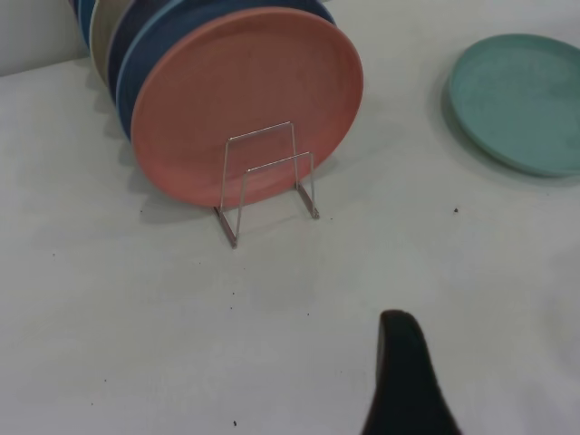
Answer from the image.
Which is further off, the rack @ (306, 201) or the spot at (311, 420)? Reply in plain English.
Answer: Of the rack @ (306, 201) and the spot at (311, 420), the one with the larger depth is the rack @ (306, 201).
What is the distance between the camera and the spot at (143, 233)? Use inches. Reply in plain English.
Answer: The distance from the camera to the spot at (143, 233) is 20.1 in.
How far away does the spot at (155, 392) sit from the point where this was shot? Use inches. Reply in plain English.
Answer: The estimated depth of the spot at (155, 392) from the camera is 17.2 in.
